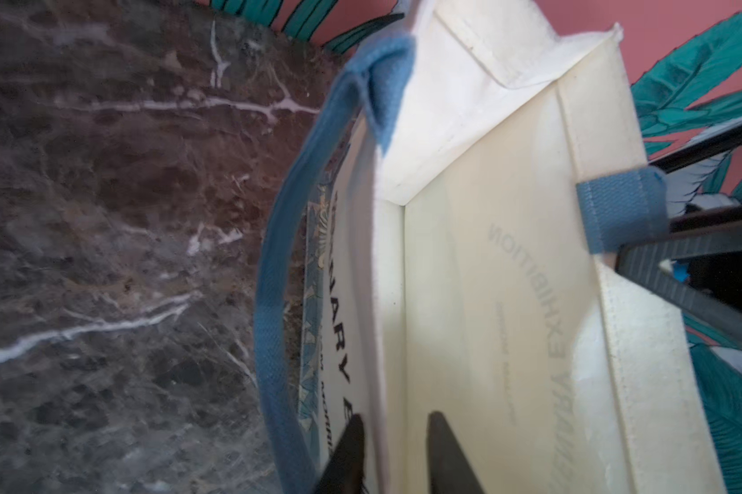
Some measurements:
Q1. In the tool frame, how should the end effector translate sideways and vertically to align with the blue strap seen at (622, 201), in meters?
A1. 0.112 m right; 0.045 m up

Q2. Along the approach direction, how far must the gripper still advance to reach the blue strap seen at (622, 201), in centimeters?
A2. 8.1 cm

